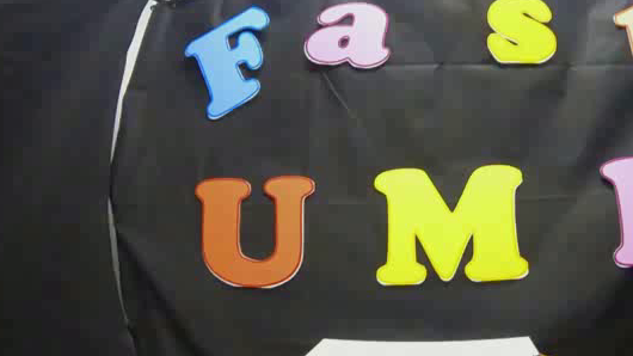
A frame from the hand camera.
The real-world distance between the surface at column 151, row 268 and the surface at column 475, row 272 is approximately 79.4 cm.
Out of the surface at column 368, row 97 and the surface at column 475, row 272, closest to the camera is the surface at column 475, row 272.
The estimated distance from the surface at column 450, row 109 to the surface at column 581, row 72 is 35.6 cm.
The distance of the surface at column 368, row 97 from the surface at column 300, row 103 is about 16.6 cm.
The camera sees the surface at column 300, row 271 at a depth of 83.4 cm.
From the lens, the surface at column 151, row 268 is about 90.4 cm away.
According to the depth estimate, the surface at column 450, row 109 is 81.7 cm from the camera.
